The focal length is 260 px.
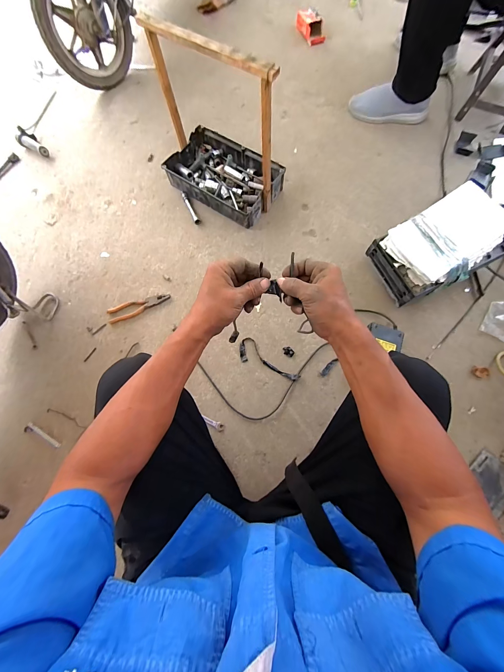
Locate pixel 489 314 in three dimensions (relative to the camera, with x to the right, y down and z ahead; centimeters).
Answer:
(65.3, -6.0, 71.4)

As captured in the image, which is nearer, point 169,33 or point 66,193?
point 169,33

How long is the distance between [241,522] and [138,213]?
0.906 metres

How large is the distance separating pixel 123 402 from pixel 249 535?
0.743ft

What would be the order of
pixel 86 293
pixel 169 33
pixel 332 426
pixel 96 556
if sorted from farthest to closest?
pixel 86 293, pixel 169 33, pixel 332 426, pixel 96 556

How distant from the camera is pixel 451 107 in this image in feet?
2.884

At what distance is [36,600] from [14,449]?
65.6 cm

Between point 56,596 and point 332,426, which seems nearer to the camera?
point 56,596

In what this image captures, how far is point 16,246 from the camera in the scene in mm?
820

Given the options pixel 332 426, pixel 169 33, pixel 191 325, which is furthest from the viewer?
pixel 169 33

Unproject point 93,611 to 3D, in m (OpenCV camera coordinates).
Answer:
(-0.134, 0.232, 0.219)

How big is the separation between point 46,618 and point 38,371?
0.695 meters

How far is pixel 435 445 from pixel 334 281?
0.750ft

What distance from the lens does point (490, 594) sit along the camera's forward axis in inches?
8.01

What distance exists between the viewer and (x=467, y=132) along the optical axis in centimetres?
84.8

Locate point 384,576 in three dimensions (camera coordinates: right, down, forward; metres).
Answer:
(0.178, 0.322, 0.349)

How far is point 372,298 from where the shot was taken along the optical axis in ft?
2.453

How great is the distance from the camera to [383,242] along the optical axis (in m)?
0.685

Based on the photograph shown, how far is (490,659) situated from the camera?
0.587ft

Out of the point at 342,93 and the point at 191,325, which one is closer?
the point at 191,325

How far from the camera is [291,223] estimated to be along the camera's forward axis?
0.834m

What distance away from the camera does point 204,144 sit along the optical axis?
2.886ft

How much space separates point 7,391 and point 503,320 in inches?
53.49
